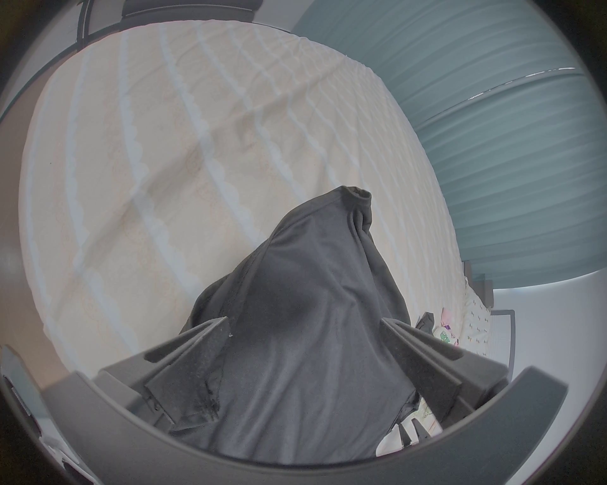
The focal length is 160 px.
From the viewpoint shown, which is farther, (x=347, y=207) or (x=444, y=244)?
(x=444, y=244)

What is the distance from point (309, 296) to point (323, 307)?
2.4cm

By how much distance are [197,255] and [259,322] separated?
0.085 metres

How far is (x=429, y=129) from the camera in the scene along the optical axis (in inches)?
35.27

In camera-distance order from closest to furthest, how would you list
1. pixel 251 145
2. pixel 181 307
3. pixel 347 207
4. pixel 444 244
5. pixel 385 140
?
pixel 181 307, pixel 251 145, pixel 347 207, pixel 385 140, pixel 444 244

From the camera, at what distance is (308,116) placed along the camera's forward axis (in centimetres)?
23.5

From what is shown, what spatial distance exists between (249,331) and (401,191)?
45.4cm

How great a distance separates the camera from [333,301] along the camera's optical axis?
0.195 meters

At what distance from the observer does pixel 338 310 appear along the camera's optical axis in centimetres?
19.7

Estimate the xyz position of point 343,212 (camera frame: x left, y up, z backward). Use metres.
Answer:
(-0.057, 0.042, -0.223)

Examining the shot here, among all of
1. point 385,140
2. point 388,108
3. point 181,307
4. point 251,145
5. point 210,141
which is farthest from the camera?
point 388,108

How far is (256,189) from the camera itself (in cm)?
17.0

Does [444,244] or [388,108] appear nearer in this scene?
[388,108]

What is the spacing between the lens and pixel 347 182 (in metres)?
0.256

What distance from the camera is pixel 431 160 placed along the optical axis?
102.0cm

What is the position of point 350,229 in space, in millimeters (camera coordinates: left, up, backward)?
(-67, 19, -226)

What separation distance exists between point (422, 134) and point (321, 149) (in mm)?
1347

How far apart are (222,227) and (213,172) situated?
58 mm

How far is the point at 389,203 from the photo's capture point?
0.330 metres

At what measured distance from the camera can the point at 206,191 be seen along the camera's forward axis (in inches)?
5.61

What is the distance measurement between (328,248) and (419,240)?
36.5 centimetres

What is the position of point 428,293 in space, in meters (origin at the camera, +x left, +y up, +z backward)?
(-0.377, -0.154, -0.405)

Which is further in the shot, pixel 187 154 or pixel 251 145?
pixel 251 145
